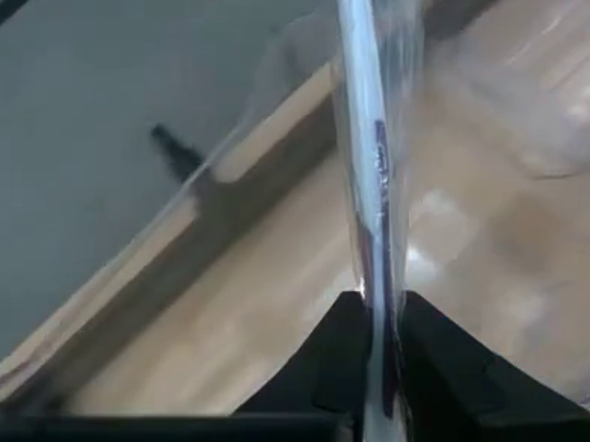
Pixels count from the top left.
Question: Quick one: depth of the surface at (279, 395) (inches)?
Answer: 2.5 inches

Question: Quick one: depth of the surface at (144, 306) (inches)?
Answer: 11.1 inches

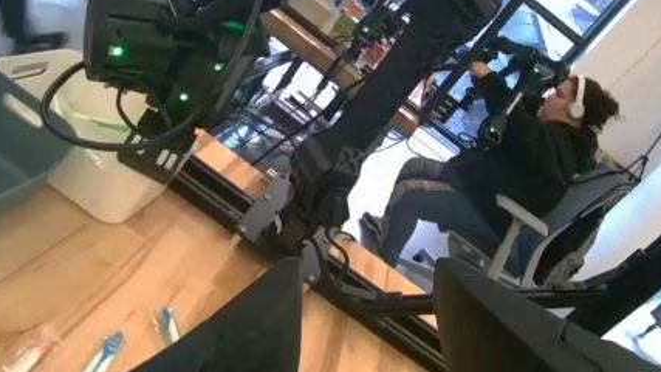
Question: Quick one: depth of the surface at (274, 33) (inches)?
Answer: 72.6 inches

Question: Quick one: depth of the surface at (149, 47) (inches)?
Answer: 15.9 inches

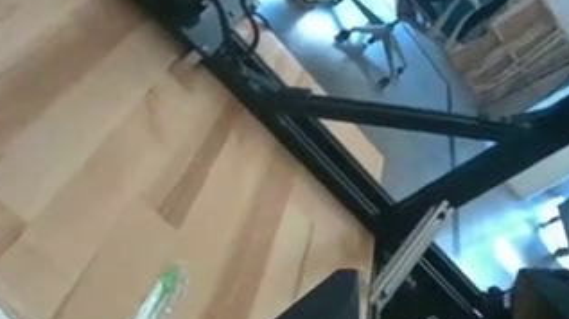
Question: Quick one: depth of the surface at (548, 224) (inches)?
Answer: 179.8 inches

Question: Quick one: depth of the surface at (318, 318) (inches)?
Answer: 3.2 inches

